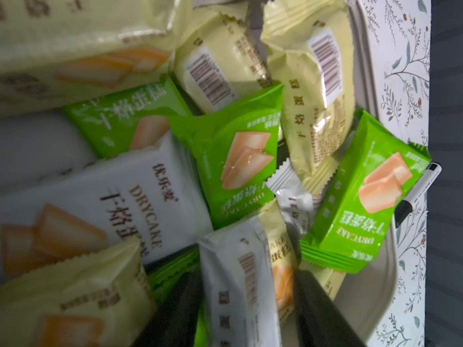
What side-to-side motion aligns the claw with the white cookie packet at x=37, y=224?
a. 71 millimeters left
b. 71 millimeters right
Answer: a
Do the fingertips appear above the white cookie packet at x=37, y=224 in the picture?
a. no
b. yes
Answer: a
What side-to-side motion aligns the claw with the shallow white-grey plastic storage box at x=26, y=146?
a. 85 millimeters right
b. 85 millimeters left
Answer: b
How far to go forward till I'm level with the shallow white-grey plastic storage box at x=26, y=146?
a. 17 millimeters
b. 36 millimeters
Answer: a
